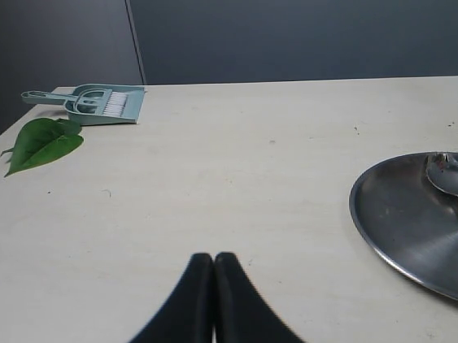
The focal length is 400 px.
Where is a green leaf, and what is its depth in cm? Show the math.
Position in the image: (44, 140)
Edge pixels: (12, 150), (80, 129)
Apparent size = √((80 - 12)² + (150 - 129)²) = 71 px
True size ≈ 9.5 cm
Depth = focal length · true size / apparent size = 400 · 9.5 / 71 = 53.5 cm
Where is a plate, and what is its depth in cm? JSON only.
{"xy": [411, 223], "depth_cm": 36.6}
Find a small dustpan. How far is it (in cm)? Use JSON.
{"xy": [93, 103], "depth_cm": 62.2}
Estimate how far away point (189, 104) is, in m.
0.623
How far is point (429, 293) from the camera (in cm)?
30.9
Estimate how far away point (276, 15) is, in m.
0.879
